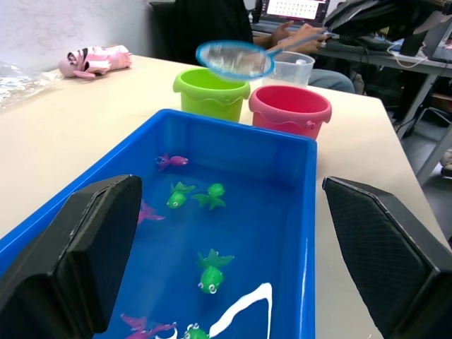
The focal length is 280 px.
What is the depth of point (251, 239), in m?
0.275
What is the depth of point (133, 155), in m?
0.288
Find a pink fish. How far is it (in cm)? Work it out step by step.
Position in the image: (164, 162)
Edge pixels: (157, 163), (183, 157)
Apparent size = sqrt((183 - 157)^2 + (163 - 157)^2) = 27 px
Actual size: about 3.5 cm
Distance from the camera = focal length * actual size / apparent size = 280 * 3.5 / 27 = 36.3 cm
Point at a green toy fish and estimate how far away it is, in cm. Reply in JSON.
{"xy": [212, 275], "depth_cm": 22.2}
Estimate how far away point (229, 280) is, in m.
0.235
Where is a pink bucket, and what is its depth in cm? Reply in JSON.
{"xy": [309, 106], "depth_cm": 42.5}
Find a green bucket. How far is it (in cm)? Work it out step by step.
Position in the image: (207, 95)
Edge pixels: (174, 85), (242, 100)
Apparent size = sqrt((242 - 174)^2 + (100 - 85)^2) = 70 px
Actual size: about 10.2 cm
Distance from the camera = focal length * actual size / apparent size = 280 * 10.2 / 70 = 40.8 cm
